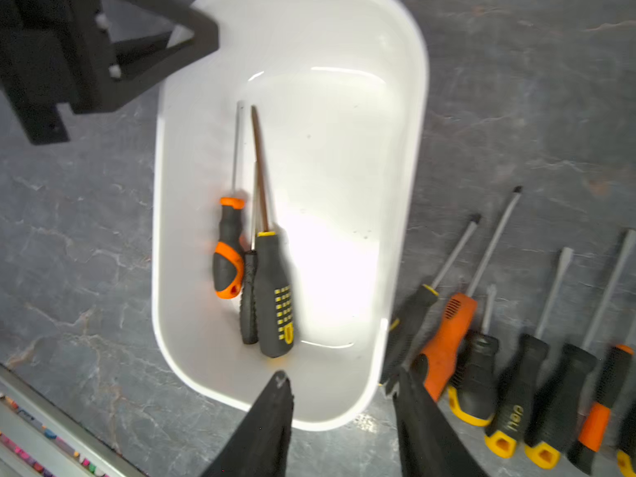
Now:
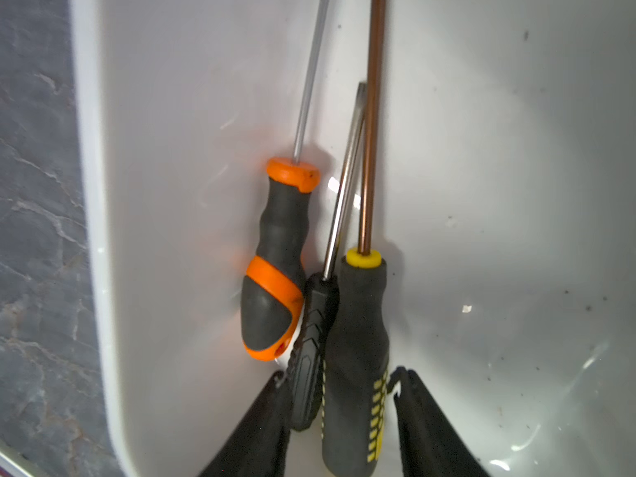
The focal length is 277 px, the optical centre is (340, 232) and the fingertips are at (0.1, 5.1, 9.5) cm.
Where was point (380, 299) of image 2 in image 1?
[276, 249]
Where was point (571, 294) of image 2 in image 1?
[356, 232]
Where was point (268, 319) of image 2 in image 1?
[225, 271]
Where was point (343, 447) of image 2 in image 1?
[266, 333]
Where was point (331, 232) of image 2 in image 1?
[252, 228]
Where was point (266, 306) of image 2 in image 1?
[224, 264]
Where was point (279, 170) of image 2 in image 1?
[225, 200]
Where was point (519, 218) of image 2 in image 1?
[329, 204]
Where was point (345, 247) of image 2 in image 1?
[259, 233]
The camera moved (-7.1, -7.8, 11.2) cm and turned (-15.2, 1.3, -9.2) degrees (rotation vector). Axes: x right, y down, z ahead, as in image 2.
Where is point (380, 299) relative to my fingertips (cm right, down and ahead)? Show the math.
Same point in image 1: (276, 249)
Lens distortion: small
Corrected for the turn = (276, 249) rotated by (15.2, -1.3, 9.2) degrees = (272, 163)
Disparity in y = 163 - 299 = -136 px
Pixels from centre = 163 - 232 = -69 px
Depth = (focal length * move down - pixels from centre * move ahead) / disparity = (277 * (-7.8) - (-69) * 11.2) / (-136) = (-2160.6 - (-772.8)) / (-136) = -1387.8 / (-136) = 10.2 cm
Right of the camera: about 1.5 cm
Down from the camera: about 2.3 cm
Offset = (right, down, depth) - fingertips = (1.5, 2.3, 10.2) - (0.1, 5.1, 9.5) = (1.4, -2.8, 0.7) cm
Between the fingers? no
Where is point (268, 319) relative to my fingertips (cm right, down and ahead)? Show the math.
Same point in image 1: (225, 271)
Lens distortion: small
Corrected for the turn = (225, 271) rotated by (15.2, -1.3, 9.2) degrees = (218, 178)
Disparity in y = 178 - 319 = -141 px
Pixels from centre = 178 - 232 = -54 px
Depth = (focal length * move down - pixels from centre * move ahead) / disparity = (277 * (-7.8) - (-54) * 11.2) / (-141) = (-2160.6 - (-604.8)) / (-141) = -1555.8 / (-141) = 11.0 cm
Right of the camera: about -2.9 cm
Down from the camera: about 3.2 cm
Offset = (right, down, depth) - fingertips = (-2.9, 3.2, 11.0) - (0.1, 5.1, 9.5) = (-3.0, -1.9, 1.5) cm
Between the fingers? no
